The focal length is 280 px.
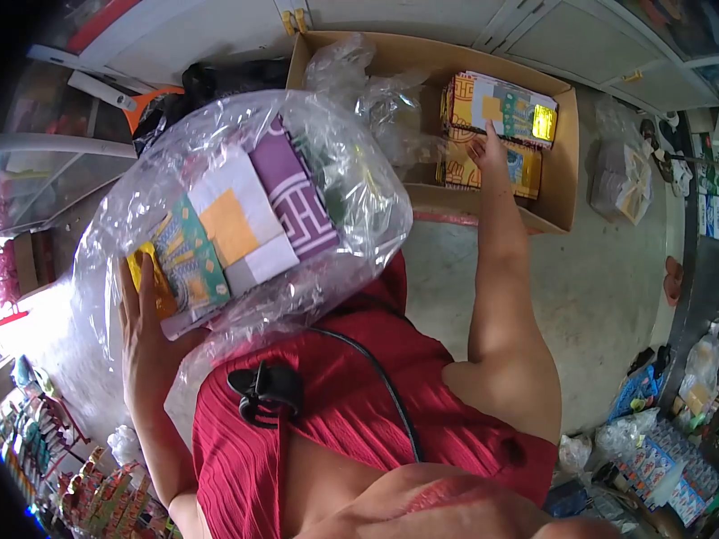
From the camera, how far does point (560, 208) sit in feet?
1.808

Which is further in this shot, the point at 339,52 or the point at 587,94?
the point at 587,94

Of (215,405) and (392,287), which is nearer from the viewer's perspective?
(215,405)

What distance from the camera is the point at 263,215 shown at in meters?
0.231

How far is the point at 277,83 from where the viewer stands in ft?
1.749

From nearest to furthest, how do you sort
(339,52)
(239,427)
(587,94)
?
(239,427)
(339,52)
(587,94)

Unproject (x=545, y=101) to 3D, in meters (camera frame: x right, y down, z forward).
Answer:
(0.486, -0.467, 0.519)

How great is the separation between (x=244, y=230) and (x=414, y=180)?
62.0 cm

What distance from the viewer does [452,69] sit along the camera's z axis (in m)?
0.541

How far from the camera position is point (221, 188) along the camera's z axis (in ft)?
0.769

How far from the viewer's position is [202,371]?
23.8 centimetres

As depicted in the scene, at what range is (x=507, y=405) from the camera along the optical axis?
16.2 centimetres

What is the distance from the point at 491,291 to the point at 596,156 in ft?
3.163

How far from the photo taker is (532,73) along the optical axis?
470mm

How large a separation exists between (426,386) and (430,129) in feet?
2.450

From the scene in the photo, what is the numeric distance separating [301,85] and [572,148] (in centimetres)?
68.1

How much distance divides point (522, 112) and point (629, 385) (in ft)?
5.305

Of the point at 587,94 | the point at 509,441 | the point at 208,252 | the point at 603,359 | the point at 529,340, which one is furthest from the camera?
the point at 603,359

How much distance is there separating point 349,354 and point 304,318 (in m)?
0.062

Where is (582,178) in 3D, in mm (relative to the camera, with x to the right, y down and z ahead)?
(828, -358, 753)

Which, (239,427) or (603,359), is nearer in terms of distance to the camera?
(239,427)

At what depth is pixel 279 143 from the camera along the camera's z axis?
20.9cm

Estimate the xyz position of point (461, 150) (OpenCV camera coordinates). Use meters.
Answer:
(0.256, -0.311, 0.635)
